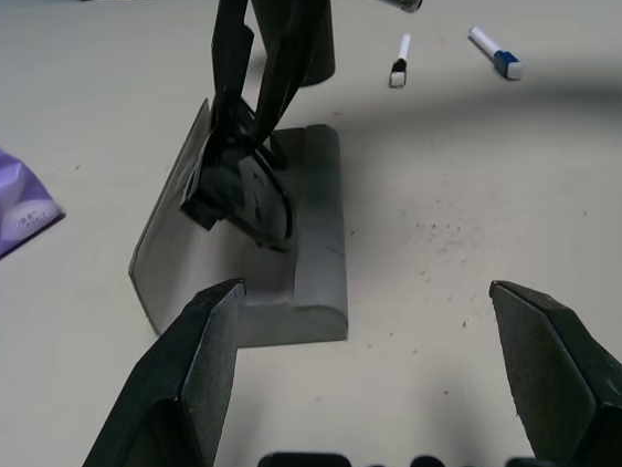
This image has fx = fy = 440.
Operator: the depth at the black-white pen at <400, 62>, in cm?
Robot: 37.8 centimetres
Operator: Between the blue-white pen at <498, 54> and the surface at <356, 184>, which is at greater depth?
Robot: the blue-white pen at <498, 54>
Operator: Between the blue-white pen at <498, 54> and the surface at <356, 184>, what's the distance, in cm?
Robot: 18.9 centimetres
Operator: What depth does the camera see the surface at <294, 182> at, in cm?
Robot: 24.9 centimetres
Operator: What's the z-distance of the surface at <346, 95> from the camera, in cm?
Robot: 36.8 centimetres
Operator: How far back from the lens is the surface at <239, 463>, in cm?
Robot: 15.5 centimetres
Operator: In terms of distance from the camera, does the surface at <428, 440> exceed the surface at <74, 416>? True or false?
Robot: false
